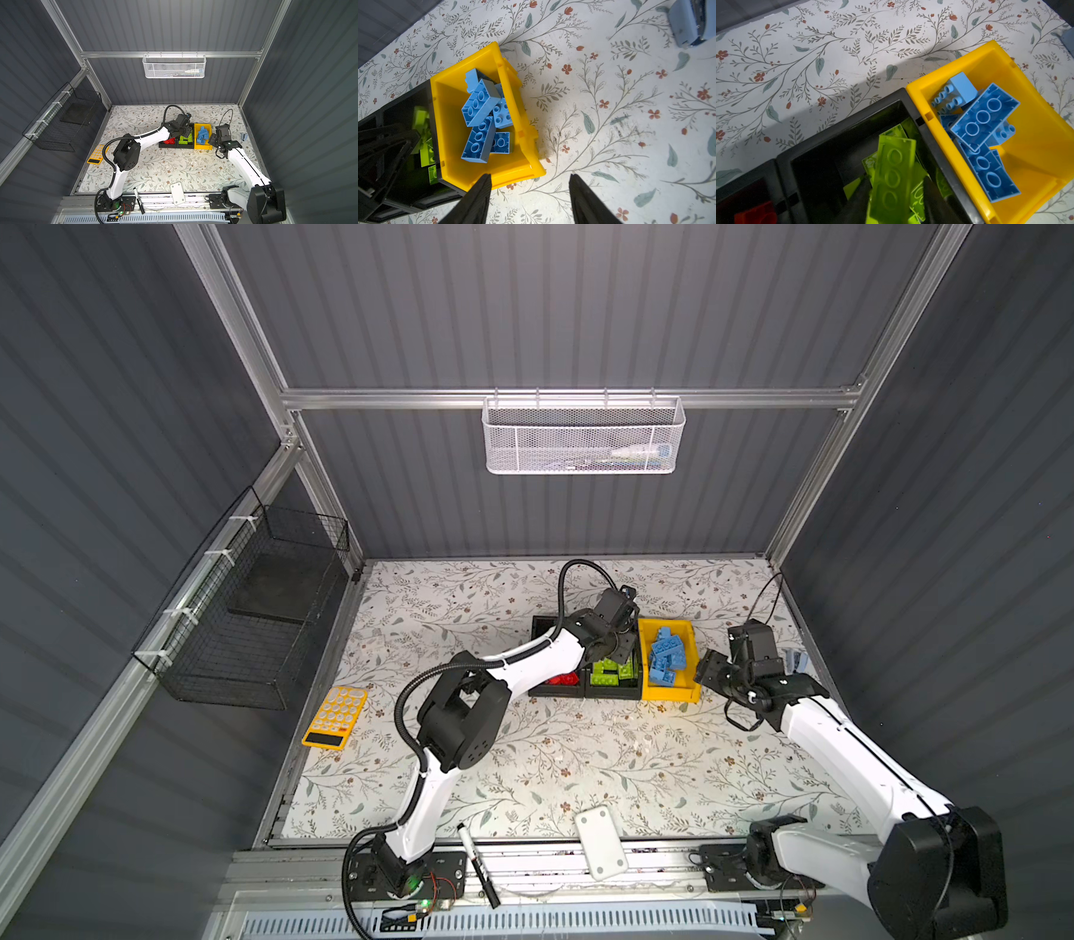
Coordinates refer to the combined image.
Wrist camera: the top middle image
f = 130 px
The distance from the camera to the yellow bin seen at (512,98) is 15.4 centimeters.
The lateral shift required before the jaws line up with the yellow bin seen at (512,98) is 2.5 centimeters left.
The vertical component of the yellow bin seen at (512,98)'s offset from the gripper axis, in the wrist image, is 3.0 centimeters up.
